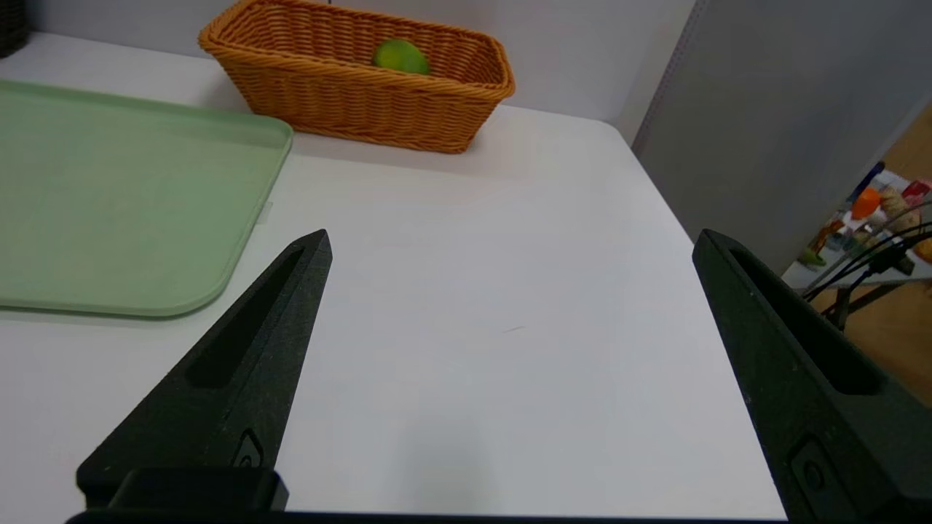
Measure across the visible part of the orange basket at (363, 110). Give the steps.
Real size ≈ 26.8 cm
Edges: (199, 45), (503, 100)
Size in pixels = √((503 − 199)² + (100 − 45)²) = 309 px
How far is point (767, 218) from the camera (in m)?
0.813
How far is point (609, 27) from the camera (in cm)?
59.3
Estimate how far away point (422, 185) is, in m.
0.452
